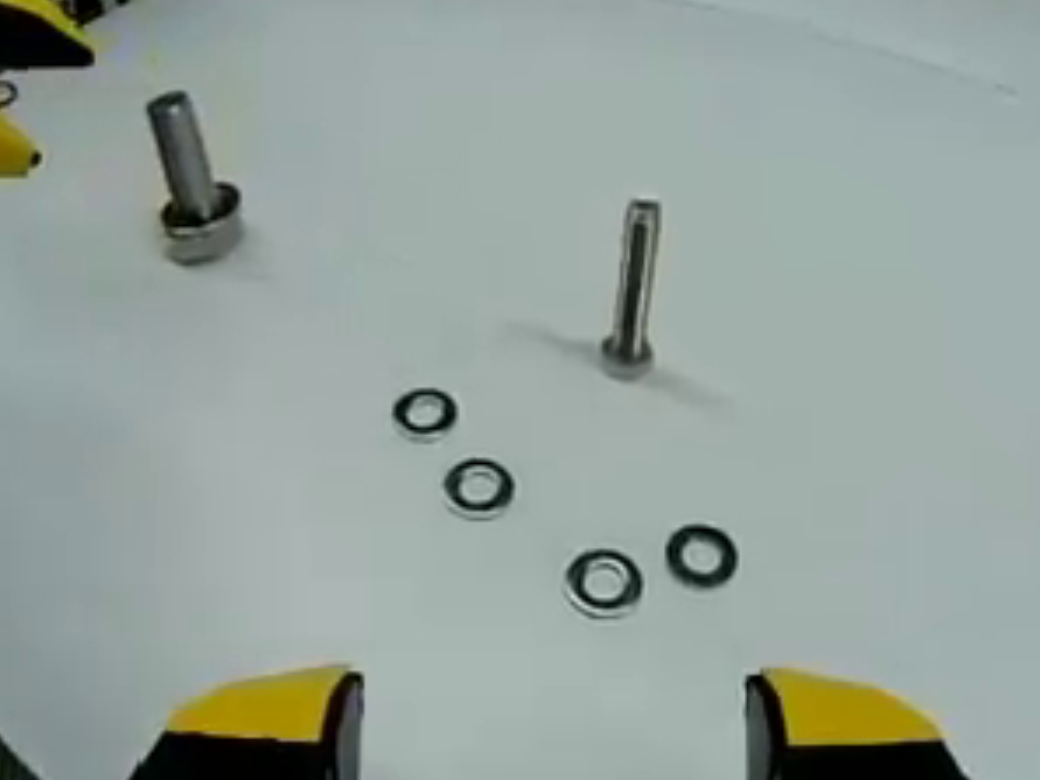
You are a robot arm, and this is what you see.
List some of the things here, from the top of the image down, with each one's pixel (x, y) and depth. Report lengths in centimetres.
- metal bolt: [625, 344]; 23.1 cm
- metal washer: [421, 414]; 22.5 cm

